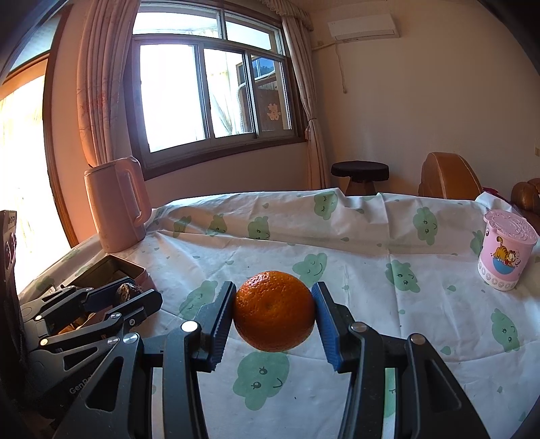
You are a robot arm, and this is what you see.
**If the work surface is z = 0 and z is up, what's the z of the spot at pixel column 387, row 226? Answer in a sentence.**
Its height is 2.7 centimeters.

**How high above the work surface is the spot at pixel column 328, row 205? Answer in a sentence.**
Its height is 4.4 centimeters.

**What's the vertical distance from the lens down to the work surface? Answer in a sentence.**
It's 17.1 centimeters up.

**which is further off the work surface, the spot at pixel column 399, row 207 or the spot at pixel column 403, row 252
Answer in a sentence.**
The spot at pixel column 399, row 207 is higher.

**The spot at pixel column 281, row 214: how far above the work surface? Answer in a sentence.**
It's 3.4 centimeters up.

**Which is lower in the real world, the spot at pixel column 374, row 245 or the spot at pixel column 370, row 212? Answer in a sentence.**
The spot at pixel column 374, row 245 is lower.

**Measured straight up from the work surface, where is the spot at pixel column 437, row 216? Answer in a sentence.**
Its height is 4.3 centimeters.

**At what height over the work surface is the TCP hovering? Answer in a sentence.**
The tips are 8.0 centimeters up.

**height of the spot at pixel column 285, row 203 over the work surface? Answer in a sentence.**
It's 4.6 centimeters up.

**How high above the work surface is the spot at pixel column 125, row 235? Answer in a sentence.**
Its height is 2.7 centimeters.

